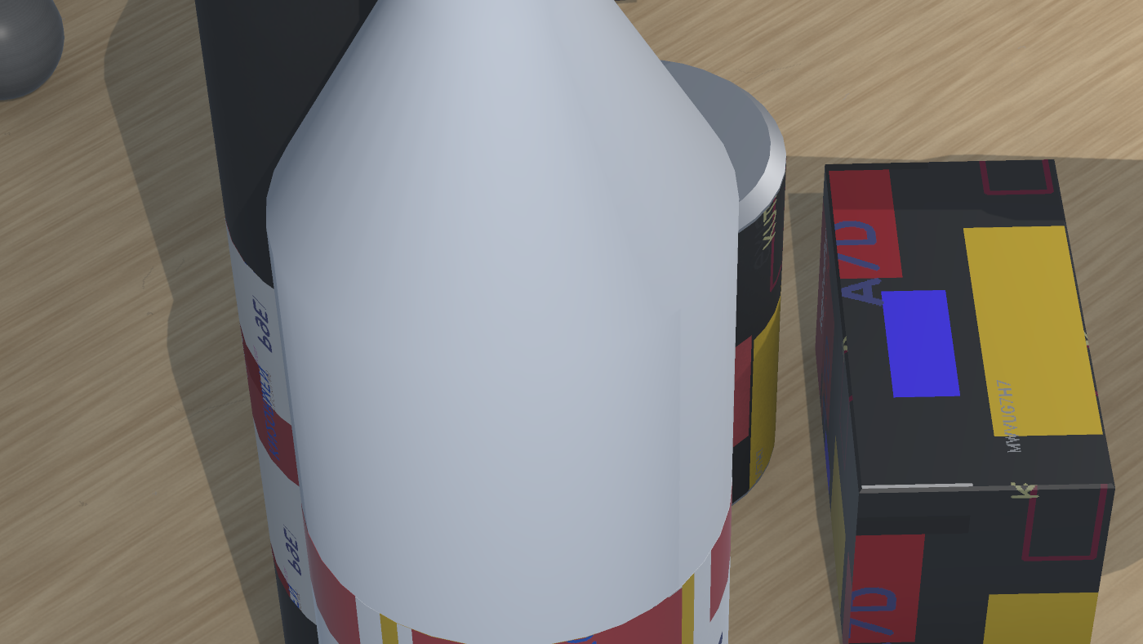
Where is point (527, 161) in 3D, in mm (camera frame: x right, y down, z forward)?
(-8, -28, 510)

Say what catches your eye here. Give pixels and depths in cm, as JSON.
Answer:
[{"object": "box", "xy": [958, 406], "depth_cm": 73.2}]

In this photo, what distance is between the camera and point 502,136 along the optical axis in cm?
50.9

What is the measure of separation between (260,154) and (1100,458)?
8.97 inches

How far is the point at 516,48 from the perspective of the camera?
0.505 m

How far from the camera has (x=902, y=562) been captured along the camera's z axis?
73.2cm

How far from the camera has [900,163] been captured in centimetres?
79.6

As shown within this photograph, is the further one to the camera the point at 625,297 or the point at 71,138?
the point at 71,138

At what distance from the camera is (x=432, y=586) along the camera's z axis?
567mm

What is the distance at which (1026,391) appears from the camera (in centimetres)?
73.5

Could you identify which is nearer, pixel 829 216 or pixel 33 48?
pixel 829 216

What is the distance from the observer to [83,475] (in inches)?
32.26

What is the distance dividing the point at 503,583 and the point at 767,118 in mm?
226

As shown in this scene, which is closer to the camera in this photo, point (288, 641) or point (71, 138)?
point (288, 641)

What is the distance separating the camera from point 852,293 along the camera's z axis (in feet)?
2.497

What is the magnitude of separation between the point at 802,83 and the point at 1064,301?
0.636 feet

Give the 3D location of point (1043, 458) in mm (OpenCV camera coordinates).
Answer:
(115, 33, 719)

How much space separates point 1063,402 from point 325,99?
0.264 metres
